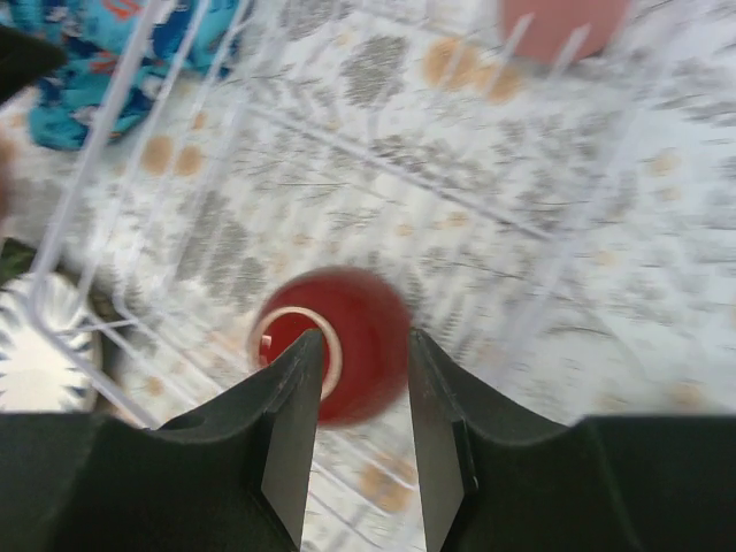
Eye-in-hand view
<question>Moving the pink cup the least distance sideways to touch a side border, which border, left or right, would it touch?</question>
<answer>right</answer>
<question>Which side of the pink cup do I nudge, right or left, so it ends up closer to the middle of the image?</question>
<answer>right</answer>
